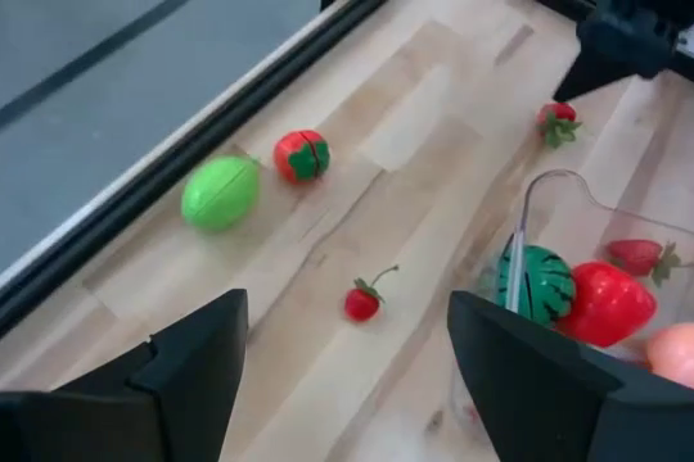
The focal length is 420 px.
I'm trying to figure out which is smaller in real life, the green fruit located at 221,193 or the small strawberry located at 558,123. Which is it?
The small strawberry.

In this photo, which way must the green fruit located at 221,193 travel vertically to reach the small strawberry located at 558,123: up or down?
Up.

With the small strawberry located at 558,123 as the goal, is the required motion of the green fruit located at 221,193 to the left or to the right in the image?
Right.

